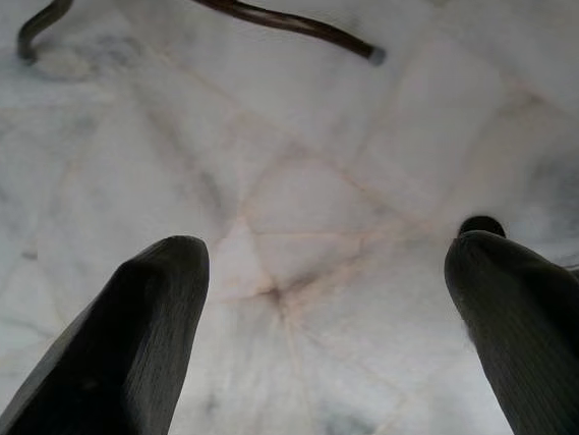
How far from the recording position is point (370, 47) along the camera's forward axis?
611 millimetres

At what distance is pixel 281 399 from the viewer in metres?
0.674

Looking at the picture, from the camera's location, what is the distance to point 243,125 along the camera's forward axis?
70.8cm

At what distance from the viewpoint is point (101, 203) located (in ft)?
2.540

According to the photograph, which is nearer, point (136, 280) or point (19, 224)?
point (136, 280)

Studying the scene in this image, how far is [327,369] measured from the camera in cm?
65.9

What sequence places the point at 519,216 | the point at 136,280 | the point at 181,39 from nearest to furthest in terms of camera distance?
the point at 136,280, the point at 519,216, the point at 181,39

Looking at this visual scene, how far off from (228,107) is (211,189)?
0.484ft

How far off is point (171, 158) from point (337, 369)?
0.458 m

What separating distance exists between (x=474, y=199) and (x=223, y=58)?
19.37 inches

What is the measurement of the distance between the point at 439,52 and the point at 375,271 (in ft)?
1.185

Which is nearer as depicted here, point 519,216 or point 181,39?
point 519,216

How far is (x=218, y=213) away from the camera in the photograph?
70.2cm

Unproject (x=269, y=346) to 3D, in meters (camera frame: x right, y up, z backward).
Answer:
(-0.034, -0.214, -0.679)

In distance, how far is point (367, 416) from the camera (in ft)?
2.119

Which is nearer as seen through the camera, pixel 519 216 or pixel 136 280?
pixel 136 280

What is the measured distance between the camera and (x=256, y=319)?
684 millimetres

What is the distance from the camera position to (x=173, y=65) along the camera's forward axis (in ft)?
2.533

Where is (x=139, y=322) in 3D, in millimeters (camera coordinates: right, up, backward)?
(-23, -16, -63)

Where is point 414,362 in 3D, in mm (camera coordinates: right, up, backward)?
(195, -225, -632)

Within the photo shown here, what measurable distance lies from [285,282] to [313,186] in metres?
0.164

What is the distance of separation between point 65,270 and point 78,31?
1.560 feet

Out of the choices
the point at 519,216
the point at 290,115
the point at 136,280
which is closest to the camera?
the point at 136,280
